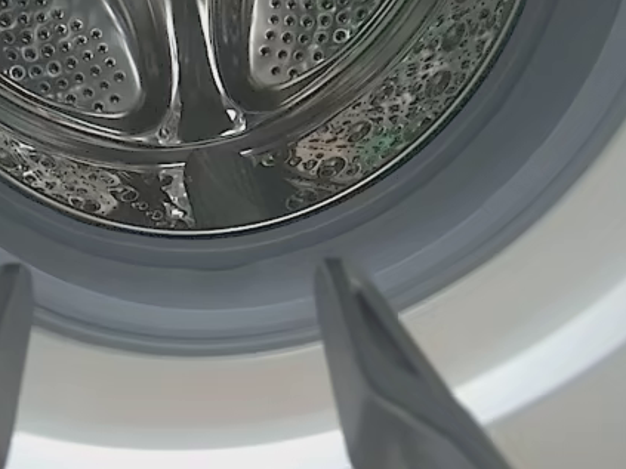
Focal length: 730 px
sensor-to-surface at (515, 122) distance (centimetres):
29.5
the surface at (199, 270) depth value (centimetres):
31.5
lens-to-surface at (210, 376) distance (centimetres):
32.4
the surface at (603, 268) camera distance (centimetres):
33.3
